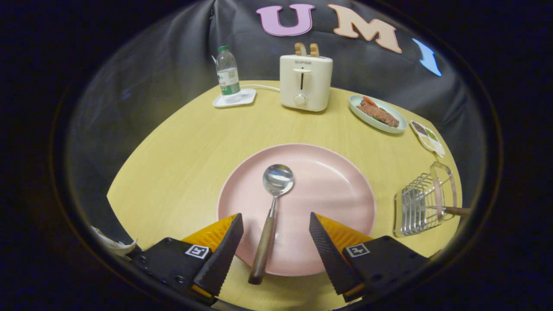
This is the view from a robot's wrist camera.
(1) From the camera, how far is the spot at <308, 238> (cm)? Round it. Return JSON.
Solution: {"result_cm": 15}
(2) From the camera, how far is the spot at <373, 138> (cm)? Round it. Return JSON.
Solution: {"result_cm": 28}
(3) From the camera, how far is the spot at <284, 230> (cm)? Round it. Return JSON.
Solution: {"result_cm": 16}
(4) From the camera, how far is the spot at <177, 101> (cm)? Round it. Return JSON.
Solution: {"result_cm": 57}
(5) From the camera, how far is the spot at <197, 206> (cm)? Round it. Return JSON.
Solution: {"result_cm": 19}
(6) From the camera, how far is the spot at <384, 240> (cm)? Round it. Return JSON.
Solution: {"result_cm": 6}
